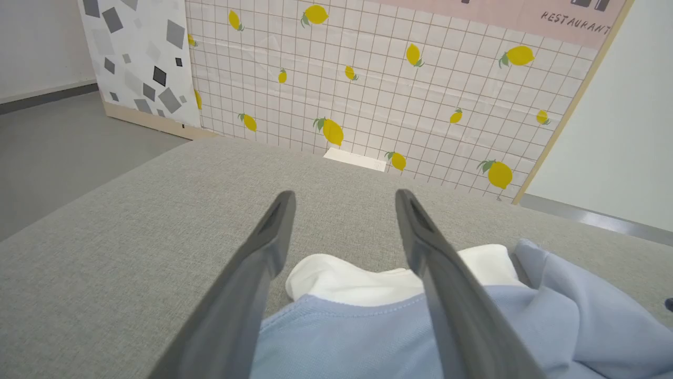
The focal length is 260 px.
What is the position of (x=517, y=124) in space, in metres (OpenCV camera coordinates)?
(0.562, -0.170, 0.778)

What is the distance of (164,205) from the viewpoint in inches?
11.44

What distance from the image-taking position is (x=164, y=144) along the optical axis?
3.634 ft

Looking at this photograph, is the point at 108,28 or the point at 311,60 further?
the point at 108,28

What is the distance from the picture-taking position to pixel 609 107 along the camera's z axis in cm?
82.8

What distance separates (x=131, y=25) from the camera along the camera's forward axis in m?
0.94

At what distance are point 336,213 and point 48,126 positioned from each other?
1.57m

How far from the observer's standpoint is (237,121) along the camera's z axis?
1.05 meters

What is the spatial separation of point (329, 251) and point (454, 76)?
28.76 inches

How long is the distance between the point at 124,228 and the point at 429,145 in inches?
33.34

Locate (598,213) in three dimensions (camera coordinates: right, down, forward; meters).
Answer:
(1.087, 0.142, 1.010)

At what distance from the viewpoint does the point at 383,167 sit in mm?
917

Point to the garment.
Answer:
[341, 342]

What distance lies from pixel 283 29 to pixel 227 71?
0.895 feet

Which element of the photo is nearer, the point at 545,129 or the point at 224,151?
the point at 224,151

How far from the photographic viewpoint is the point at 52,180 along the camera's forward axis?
2.733 feet

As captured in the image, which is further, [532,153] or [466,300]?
[532,153]

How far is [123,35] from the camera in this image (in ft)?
3.20
